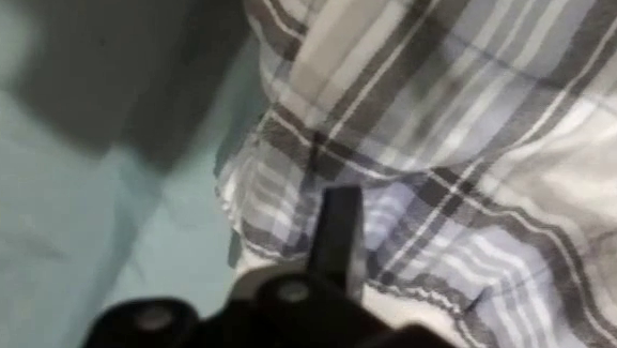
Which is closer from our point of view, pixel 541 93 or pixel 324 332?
pixel 324 332

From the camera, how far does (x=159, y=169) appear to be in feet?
1.133

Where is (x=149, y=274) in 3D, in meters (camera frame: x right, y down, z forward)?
(-0.069, 0.045, 0.369)

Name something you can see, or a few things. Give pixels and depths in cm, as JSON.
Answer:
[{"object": "pants", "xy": [558, 73], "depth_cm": 23.5}]

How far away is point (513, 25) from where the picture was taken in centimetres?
23.0

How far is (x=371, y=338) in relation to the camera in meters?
0.099

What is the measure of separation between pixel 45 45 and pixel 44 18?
0.43 inches

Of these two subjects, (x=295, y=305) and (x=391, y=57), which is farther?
(x=391, y=57)

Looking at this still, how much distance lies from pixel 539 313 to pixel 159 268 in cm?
17.4

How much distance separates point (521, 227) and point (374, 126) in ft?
0.205

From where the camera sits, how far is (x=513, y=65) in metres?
0.236

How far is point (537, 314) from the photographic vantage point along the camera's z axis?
27.1 cm

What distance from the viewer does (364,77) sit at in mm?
251

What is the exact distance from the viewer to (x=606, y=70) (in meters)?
0.232

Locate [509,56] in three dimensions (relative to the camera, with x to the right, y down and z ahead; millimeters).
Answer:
(62, -36, 235)

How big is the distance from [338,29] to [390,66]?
0.80 inches

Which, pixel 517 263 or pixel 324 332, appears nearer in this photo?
pixel 324 332

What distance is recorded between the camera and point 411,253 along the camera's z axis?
0.278 meters
